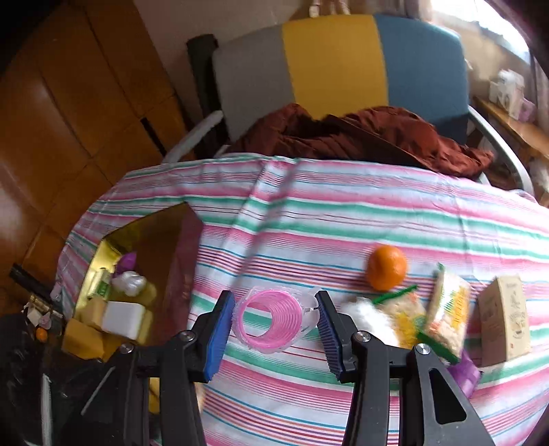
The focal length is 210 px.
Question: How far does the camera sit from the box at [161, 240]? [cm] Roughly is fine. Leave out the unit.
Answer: 37

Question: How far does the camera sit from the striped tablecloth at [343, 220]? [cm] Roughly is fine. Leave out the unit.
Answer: 29

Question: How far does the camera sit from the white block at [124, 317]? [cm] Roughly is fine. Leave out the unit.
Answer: 26

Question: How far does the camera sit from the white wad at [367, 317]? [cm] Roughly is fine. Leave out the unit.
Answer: 17

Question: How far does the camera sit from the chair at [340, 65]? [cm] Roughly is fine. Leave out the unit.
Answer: 57

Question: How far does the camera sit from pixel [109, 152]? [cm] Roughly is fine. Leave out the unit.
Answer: 80

